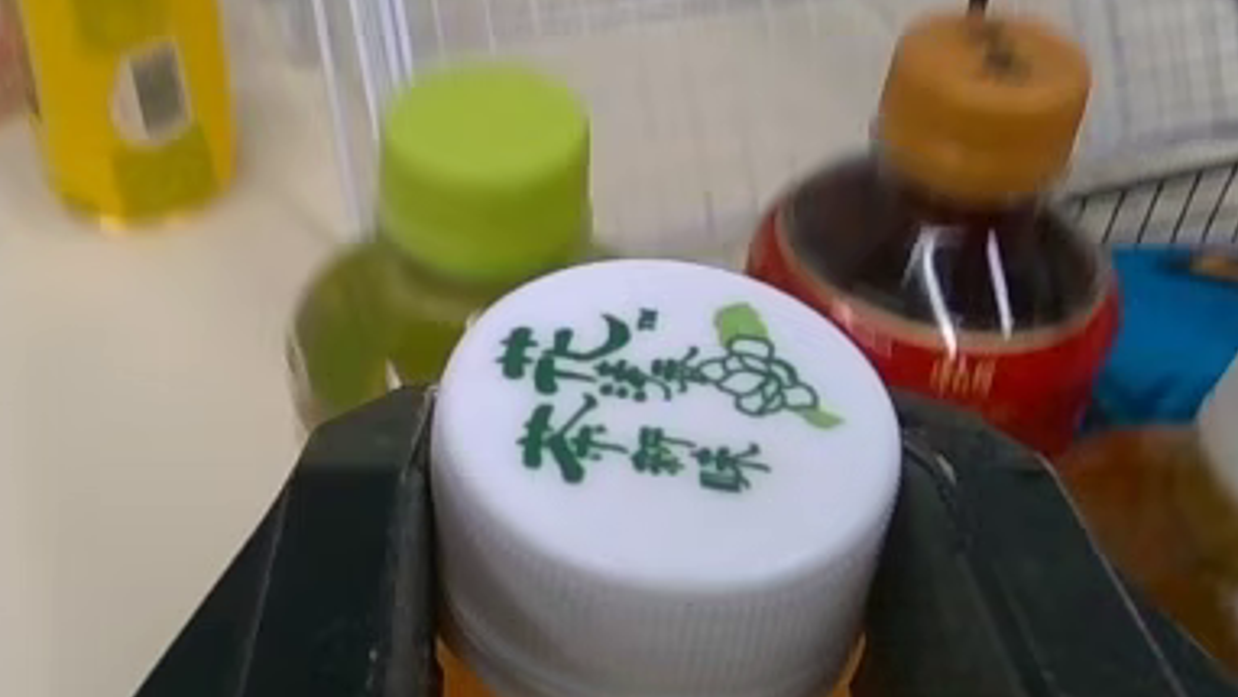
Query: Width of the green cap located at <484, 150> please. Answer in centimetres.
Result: About 2.9 centimetres
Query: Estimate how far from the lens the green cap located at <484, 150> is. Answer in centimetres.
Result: About 17.2 centimetres
